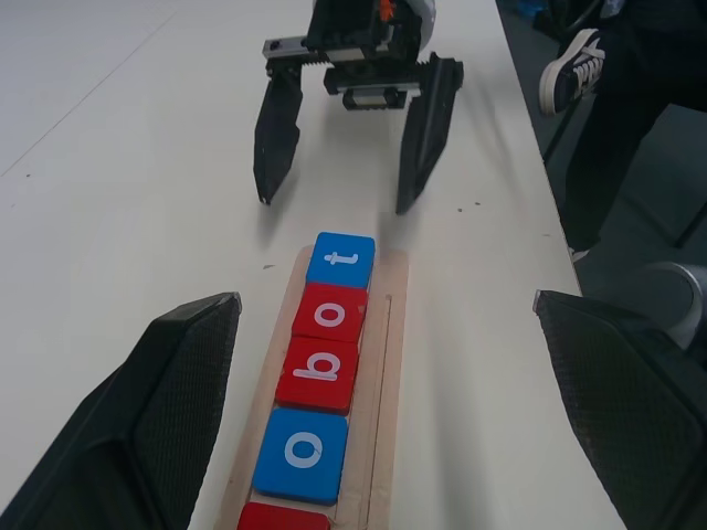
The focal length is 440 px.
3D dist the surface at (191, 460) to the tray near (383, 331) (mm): 135
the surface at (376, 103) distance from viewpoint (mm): 230
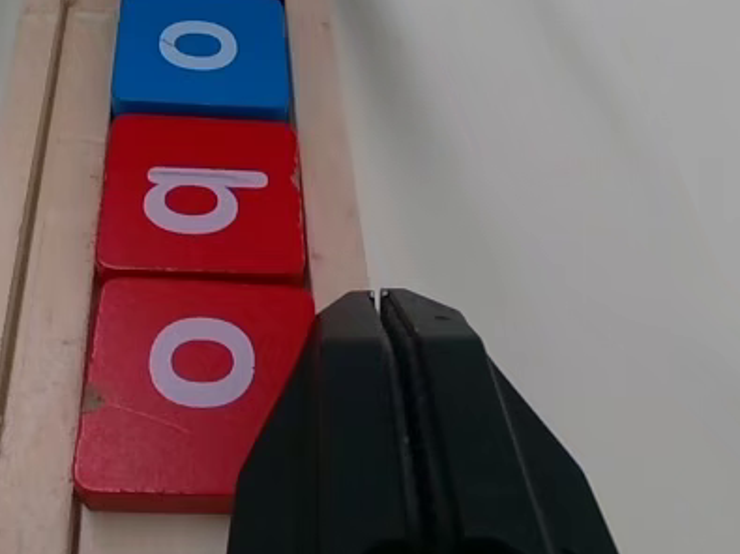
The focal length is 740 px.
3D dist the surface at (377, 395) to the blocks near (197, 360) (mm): 39
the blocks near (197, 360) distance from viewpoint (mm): 102
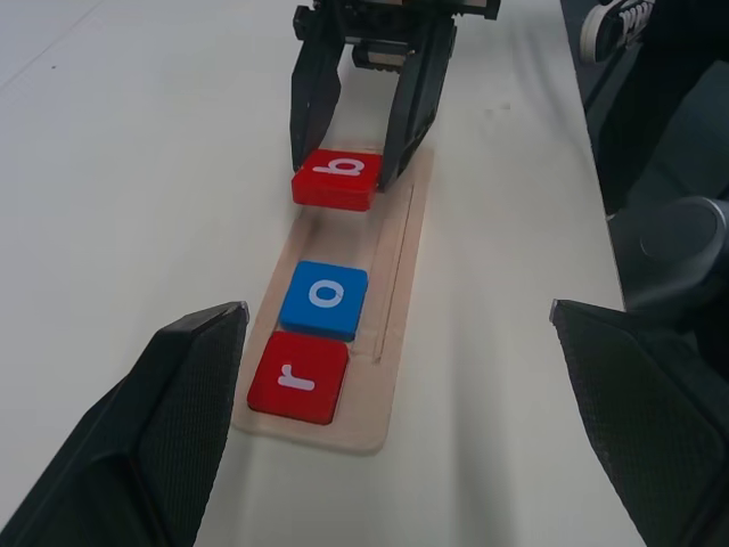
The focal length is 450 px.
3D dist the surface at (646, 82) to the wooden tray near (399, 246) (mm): 1008
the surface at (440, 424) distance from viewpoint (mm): 160
